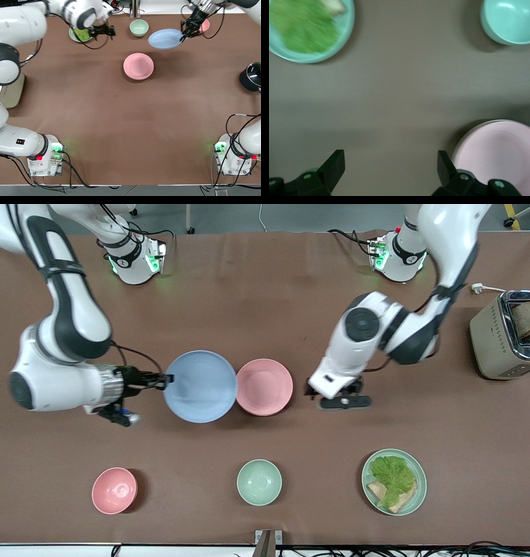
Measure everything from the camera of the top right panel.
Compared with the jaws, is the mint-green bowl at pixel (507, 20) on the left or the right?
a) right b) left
a) right
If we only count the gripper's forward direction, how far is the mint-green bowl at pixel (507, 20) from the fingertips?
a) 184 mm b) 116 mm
a) 184 mm
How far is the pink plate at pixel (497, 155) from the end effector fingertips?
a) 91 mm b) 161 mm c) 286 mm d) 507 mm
c) 286 mm
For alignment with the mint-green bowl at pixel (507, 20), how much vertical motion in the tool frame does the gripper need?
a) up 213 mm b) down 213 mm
a) up 213 mm
